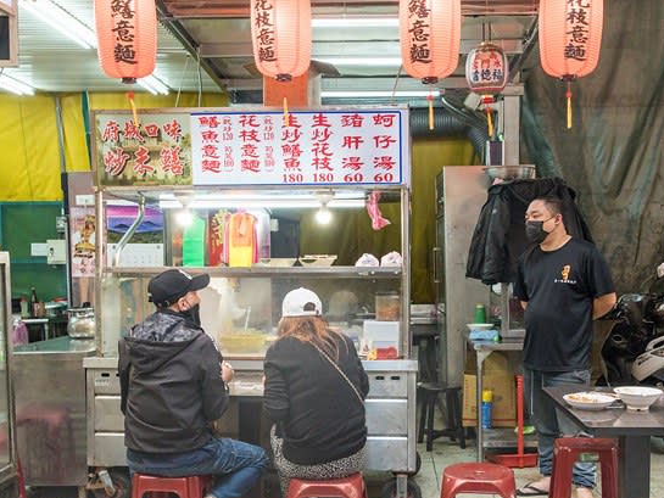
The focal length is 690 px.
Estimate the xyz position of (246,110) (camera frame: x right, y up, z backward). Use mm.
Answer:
(-605, 987, -4976)

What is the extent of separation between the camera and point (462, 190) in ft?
23.3

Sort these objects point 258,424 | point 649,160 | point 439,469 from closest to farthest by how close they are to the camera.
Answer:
point 258,424, point 439,469, point 649,160

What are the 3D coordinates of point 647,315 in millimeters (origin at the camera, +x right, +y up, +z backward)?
(2898, -616, -6267)

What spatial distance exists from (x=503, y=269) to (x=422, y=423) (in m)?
1.70

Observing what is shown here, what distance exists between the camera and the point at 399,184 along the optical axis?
16.1ft

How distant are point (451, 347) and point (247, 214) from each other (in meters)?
3.09

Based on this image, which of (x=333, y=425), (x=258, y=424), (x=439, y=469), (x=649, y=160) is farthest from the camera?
(x=649, y=160)

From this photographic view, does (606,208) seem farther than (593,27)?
Yes

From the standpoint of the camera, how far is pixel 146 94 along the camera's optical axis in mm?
9169

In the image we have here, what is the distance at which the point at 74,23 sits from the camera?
261 inches

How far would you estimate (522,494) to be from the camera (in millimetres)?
5025

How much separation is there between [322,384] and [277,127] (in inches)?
83.5

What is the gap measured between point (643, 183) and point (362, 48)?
360 cm

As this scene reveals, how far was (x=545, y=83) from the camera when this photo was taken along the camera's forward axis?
26.2 feet

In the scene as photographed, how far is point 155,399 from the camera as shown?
3.65 metres

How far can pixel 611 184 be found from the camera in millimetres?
7968

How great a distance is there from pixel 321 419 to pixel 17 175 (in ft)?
23.9

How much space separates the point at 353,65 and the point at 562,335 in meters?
4.55

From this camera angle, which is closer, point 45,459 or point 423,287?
point 45,459

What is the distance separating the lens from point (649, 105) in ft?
26.1

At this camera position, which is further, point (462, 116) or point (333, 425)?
point (462, 116)

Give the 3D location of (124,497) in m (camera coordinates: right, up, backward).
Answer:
(-1.48, -1.78, -4.94)
